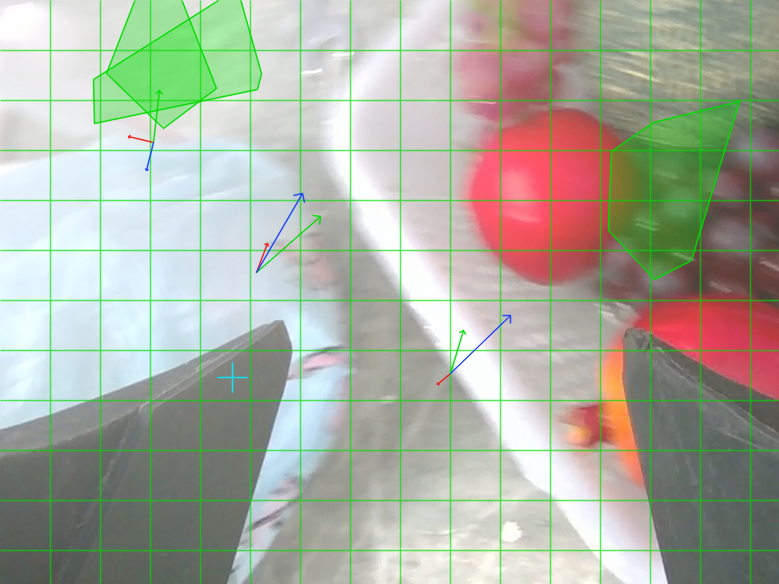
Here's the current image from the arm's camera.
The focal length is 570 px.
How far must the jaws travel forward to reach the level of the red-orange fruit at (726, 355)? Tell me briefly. Looks like 1.1 cm.
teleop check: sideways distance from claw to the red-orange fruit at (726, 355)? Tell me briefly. My estimate is 8.4 cm to the right.
